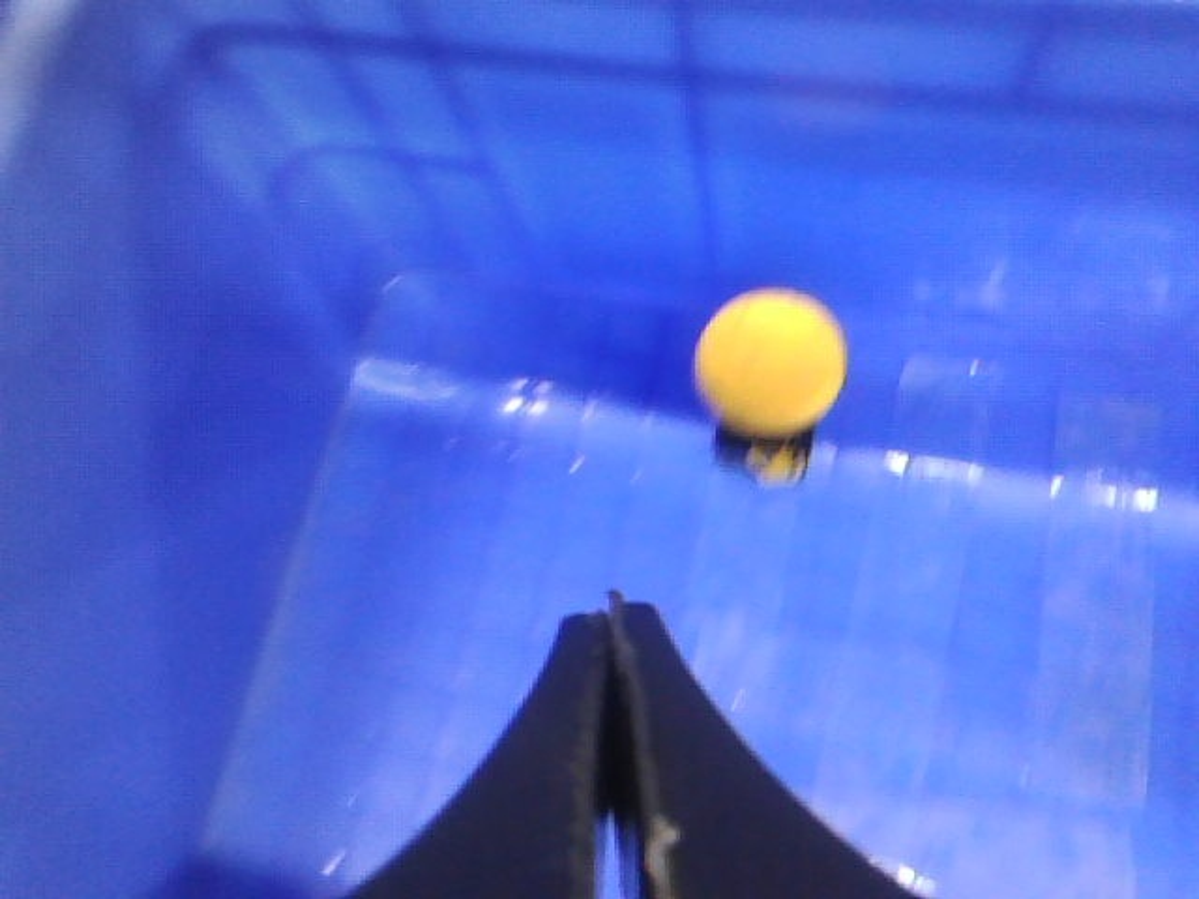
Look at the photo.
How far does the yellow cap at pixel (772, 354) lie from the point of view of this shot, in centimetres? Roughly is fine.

roughly 24 centimetres

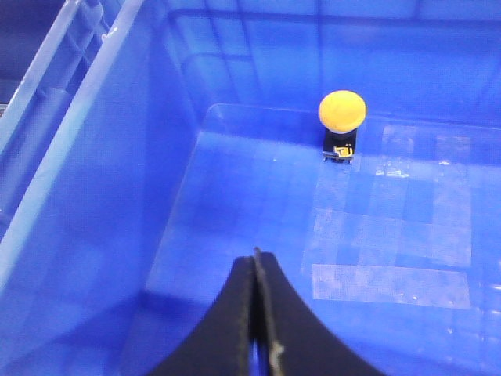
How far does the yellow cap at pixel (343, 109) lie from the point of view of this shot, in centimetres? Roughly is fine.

roughly 32 centimetres

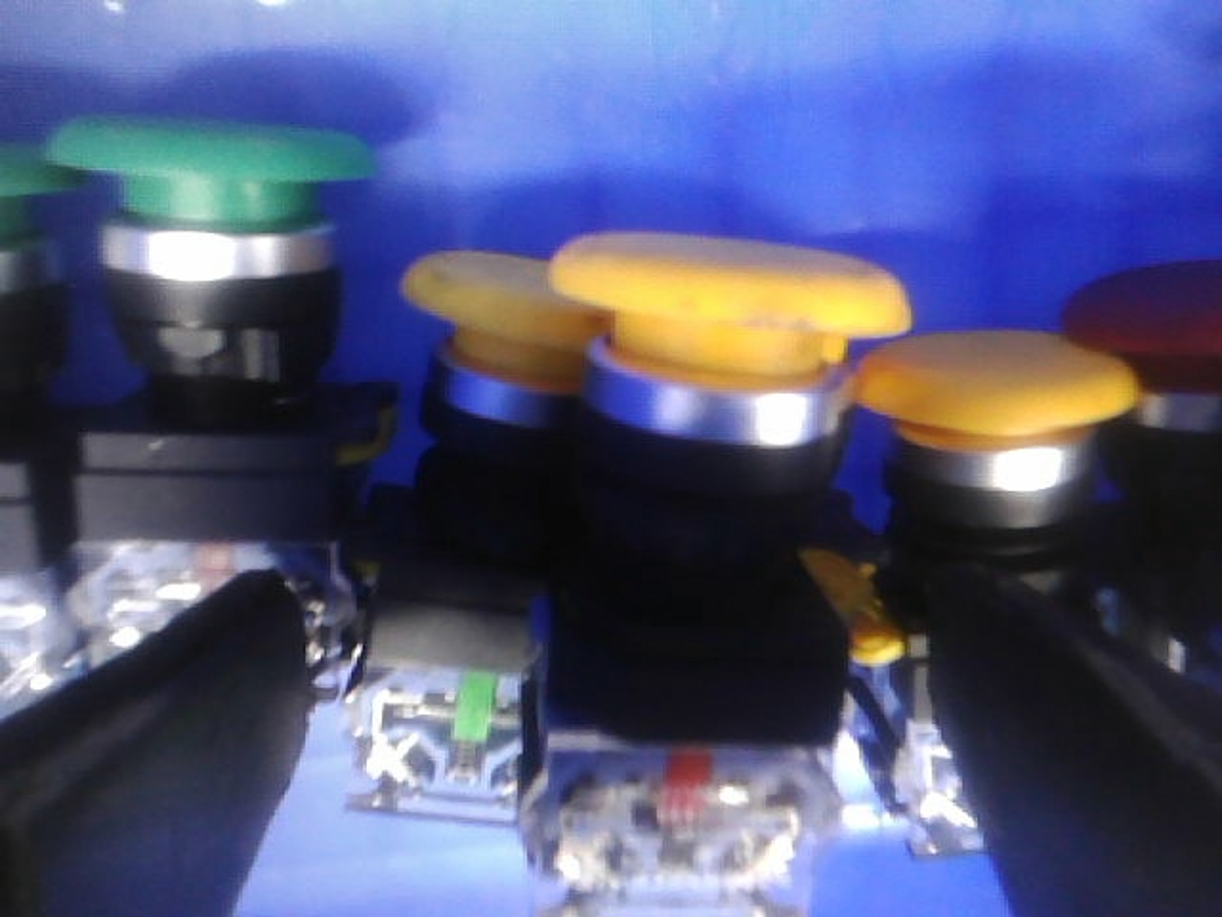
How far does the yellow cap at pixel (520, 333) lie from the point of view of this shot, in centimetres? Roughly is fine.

roughly 12 centimetres

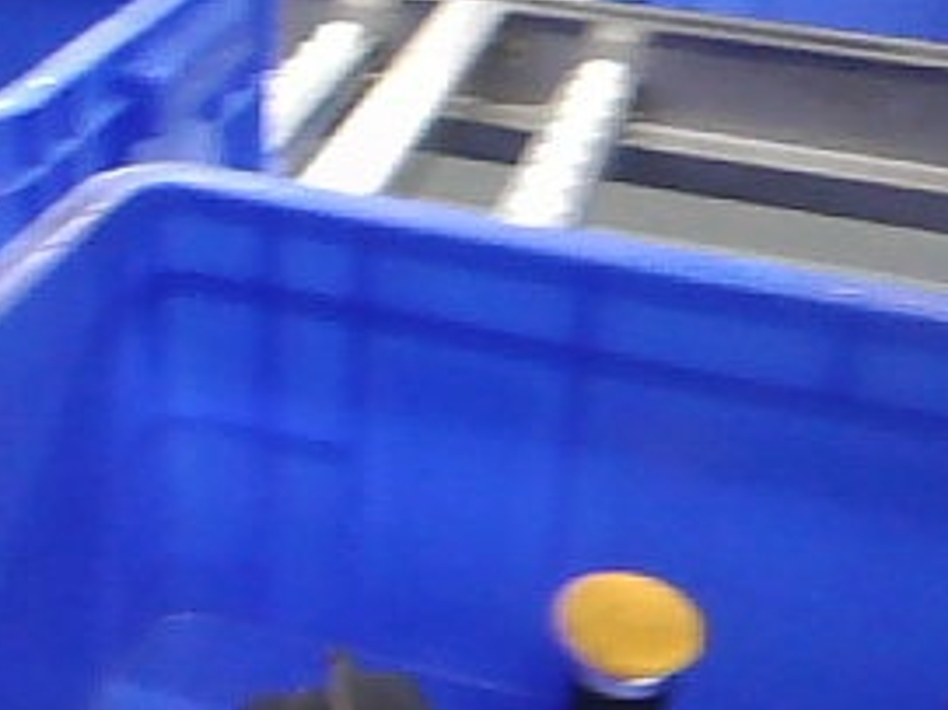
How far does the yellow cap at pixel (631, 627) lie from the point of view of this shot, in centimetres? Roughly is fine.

roughly 46 centimetres

